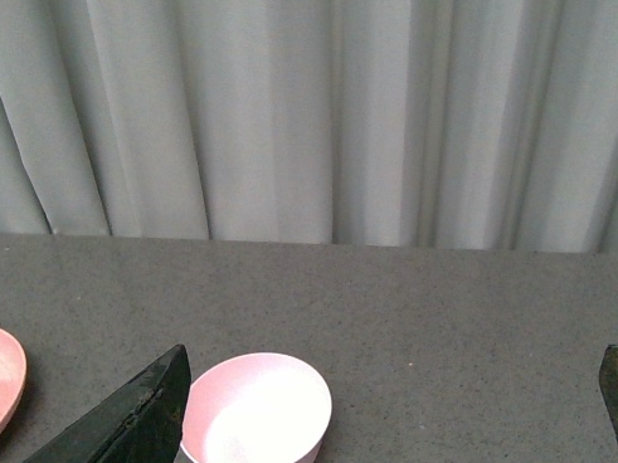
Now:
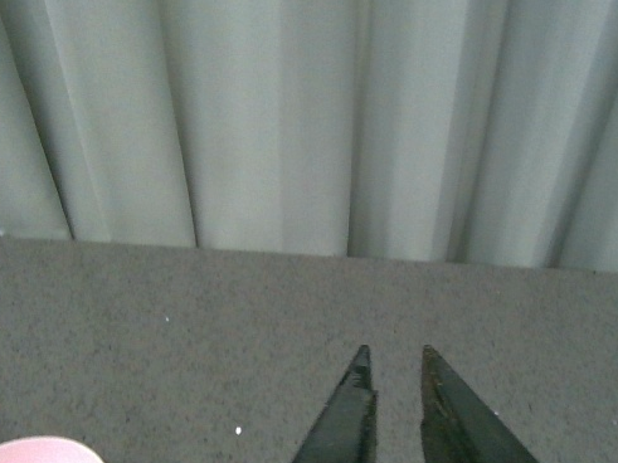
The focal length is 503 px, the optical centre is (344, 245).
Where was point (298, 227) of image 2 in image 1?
[291, 219]
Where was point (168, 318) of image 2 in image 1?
[187, 289]
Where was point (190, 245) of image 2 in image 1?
[205, 238]
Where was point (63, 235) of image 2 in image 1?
[104, 233]
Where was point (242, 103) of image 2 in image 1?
[243, 121]
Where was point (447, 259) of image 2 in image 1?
[415, 245]
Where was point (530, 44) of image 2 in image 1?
[465, 69]
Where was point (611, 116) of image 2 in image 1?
[539, 123]
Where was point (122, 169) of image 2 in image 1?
[151, 175]
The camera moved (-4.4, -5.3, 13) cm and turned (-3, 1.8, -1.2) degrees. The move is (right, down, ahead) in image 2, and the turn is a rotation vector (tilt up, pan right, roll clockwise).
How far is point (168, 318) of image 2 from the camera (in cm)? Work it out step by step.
Same point in image 1: (187, 289)
Lens distortion: small
Without the rotation = (187, 289) rotated by (3, -1.8, 1.2) degrees = (169, 259)
Disparity in y = 259 − 318 = -59 px
Pixels from centre = 259 − 245 = 14 px
Depth = (focal length × move down − pixels from centre × move ahead) / disparity = (503 × (-5.3) − 14 × 13) / (-59) = (-2665.9 − 182) / (-59) = -2847.9 / (-59) = 48.3 cm
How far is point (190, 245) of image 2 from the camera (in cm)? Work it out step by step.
Same point in image 1: (205, 238)
Lens distortion: small
Without the rotation = (205, 238) rotated by (3, -1.8, 1.2) degrees = (188, 208)
Disparity in y = 208 − 245 = -37 px
Pixels from centre = 208 − 245 = -37 px
Depth = (focal length × move down − pixels from centre × move ahead) / disparity = (503 × (-5.3) − (-37) × 13) / (-37) = (-2665.9 − (-481)) / (-37) = -2184.9 / (-37) = 59.1 cm
